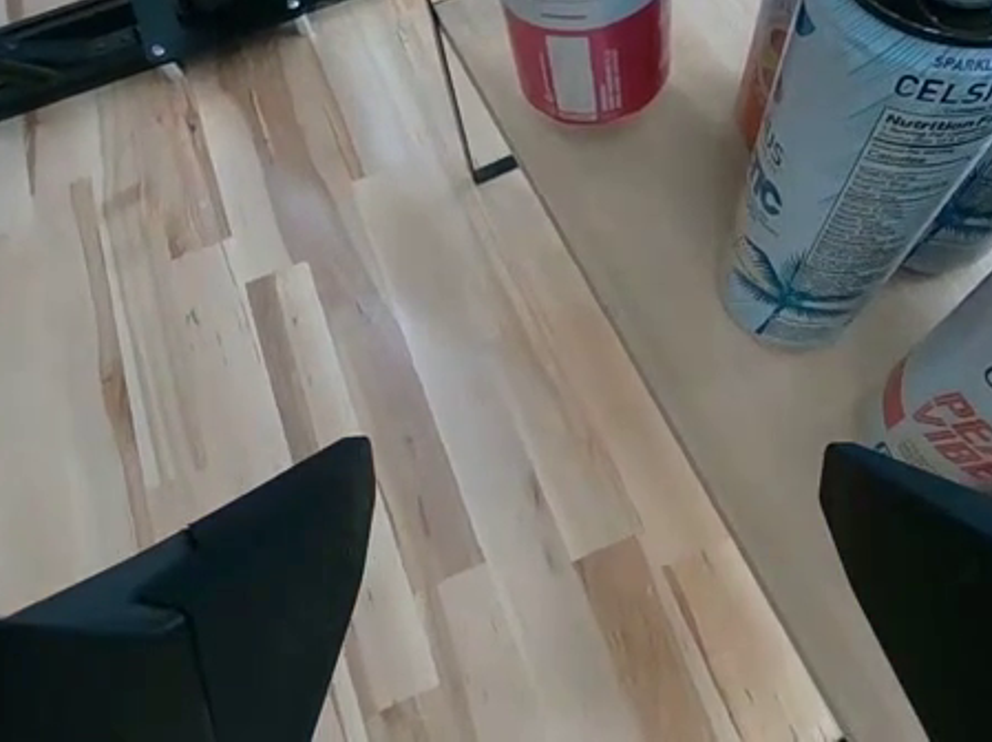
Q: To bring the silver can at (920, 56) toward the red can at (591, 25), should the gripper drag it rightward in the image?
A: no
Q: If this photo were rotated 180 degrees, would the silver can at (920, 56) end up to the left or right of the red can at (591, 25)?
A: left
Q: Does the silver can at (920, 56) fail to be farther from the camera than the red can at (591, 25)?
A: yes
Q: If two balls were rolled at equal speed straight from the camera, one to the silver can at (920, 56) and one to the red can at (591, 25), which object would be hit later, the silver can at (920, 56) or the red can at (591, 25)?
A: the red can
